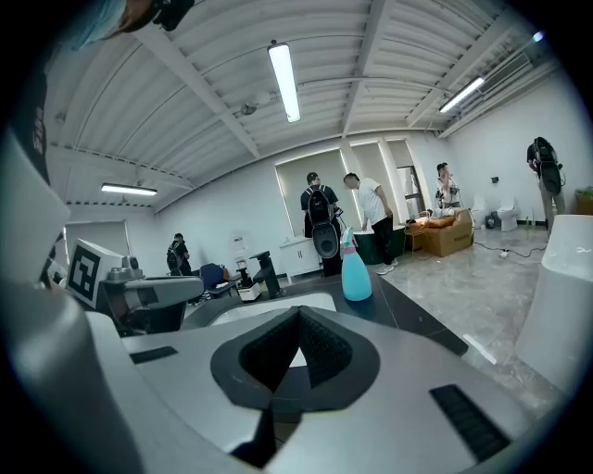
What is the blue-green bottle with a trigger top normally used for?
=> Spraying liquid
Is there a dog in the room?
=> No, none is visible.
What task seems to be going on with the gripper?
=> Unclear, possibly reaching for the spray bottle
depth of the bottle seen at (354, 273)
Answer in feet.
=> 1.2 ft
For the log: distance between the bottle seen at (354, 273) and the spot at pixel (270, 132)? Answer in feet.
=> 9.9 ft
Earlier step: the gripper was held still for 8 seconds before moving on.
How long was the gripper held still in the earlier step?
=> The gripper was held still for 8 seconds.
